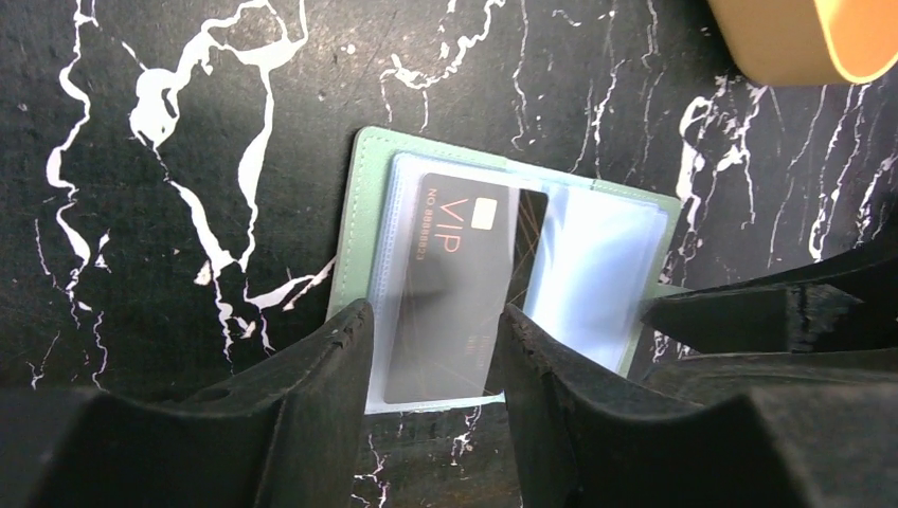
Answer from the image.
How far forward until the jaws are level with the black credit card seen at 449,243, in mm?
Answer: Along where the gripper points, the separation between its tips and the black credit card seen at 449,243 is 28 mm.
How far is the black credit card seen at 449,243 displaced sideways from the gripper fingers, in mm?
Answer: Relative to the jaws, the side-to-side position of the black credit card seen at 449,243 is 6 mm right.
